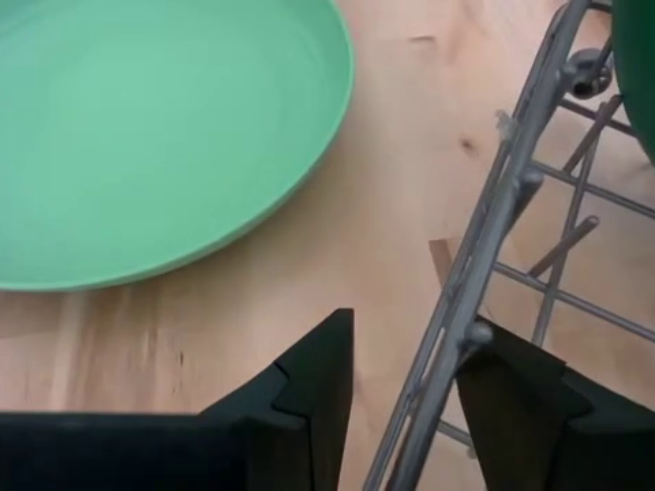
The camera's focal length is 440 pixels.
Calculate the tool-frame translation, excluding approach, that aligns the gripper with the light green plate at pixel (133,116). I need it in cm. Left 14.8 centimetres, up 3.7 centimetres.
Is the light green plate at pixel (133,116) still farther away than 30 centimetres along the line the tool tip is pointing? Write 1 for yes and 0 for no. 0
